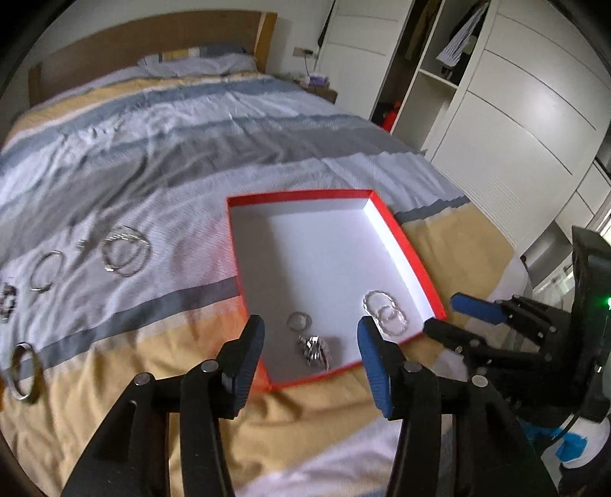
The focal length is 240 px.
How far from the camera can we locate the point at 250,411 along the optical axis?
0.531ft

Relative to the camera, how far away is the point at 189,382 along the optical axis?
0.06 m

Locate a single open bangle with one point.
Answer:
(46, 271)

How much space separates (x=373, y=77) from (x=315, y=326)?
1667mm

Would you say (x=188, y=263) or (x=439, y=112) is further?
(x=439, y=112)

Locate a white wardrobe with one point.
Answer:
[508,126]

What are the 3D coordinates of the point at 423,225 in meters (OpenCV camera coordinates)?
(0.191, -0.058, 0.362)

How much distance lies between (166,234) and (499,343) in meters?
0.48

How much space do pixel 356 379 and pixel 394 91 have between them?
5.790 feet

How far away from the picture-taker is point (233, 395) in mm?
68

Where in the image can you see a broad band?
(24, 371)

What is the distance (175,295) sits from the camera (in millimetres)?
206

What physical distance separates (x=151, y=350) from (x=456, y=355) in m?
0.33

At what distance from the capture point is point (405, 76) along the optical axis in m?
1.17

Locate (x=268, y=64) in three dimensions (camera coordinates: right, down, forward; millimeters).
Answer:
(-327, -1526, 1348)

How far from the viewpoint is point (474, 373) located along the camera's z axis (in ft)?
0.34

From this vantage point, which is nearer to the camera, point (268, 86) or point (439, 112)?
point (268, 86)

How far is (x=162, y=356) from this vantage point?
0.545ft

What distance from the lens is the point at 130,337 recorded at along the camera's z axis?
165 mm

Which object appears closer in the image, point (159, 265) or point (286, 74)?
point (159, 265)
